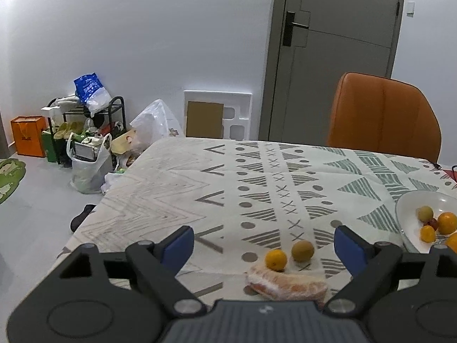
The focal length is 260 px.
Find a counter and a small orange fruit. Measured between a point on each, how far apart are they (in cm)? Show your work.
Counter: at (211, 193), depth ≈ 39.1 cm
Small orange fruit: at (275, 259), depth ≈ 27.4 cm
Gap in the image plane ≈ 11.1 cm
Depth gap = 39.1 − 27.4 = 11.7 cm
Distance = √(gap in the image plane² + depth gap²) = √(11.1² + 11.7²) = 16.1 cm
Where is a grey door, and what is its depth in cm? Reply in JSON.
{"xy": [338, 37], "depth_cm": 151.6}
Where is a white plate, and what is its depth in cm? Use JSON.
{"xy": [405, 210], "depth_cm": 36.2}
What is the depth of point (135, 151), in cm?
157.9
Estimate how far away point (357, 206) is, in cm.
39.2
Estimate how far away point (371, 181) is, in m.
0.469
